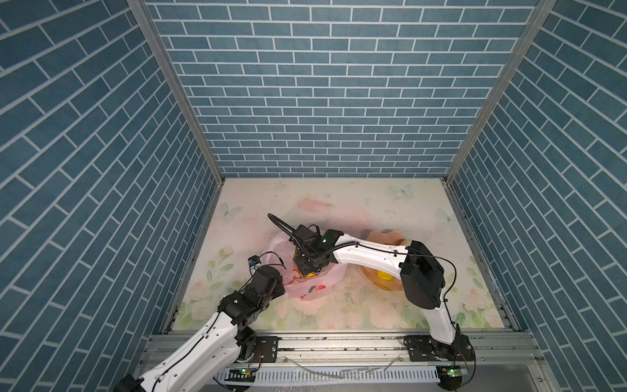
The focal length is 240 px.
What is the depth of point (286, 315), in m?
0.819
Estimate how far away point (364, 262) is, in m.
0.576
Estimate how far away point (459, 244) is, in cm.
101.2
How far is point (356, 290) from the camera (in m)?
0.874
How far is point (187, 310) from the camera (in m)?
0.830
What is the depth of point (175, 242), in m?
0.902
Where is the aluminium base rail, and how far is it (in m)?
(303, 360), 0.742 m
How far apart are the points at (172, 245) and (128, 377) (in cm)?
52.9
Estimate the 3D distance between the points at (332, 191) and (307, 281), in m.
0.505
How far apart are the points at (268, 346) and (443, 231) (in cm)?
82.0
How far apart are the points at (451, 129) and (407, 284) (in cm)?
83.9
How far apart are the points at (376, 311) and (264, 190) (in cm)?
74.2
